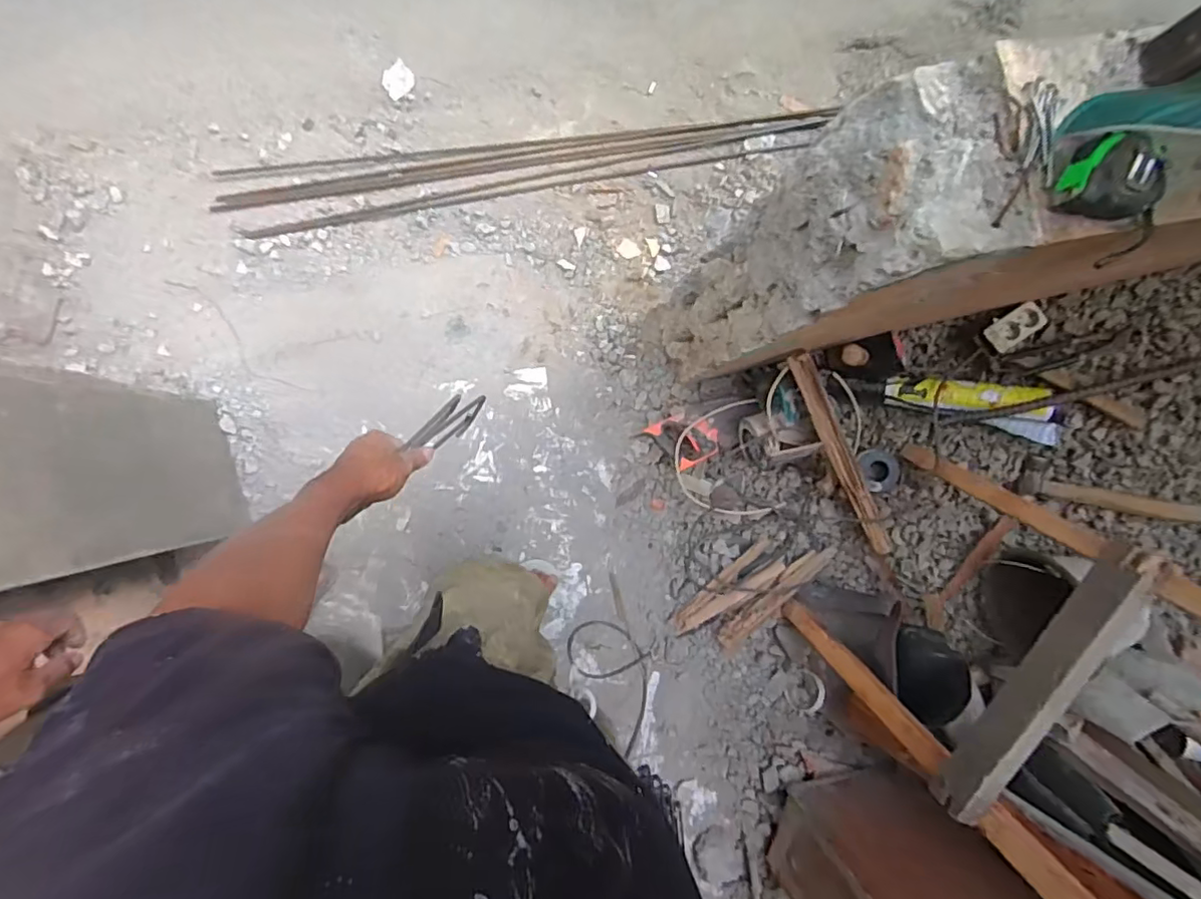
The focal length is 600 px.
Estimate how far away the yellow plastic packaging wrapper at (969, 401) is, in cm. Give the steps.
Opposite edges: (883, 388), (1053, 406)
Real size ~ 32.6 cm
Size in pixels = sqrt((1053 - 883)**2 + (406 - 388)**2) = 171 px
Distance from the camera = focal length * real size / size in pixels = 600 * 32.6 / 171 = 114.4 cm
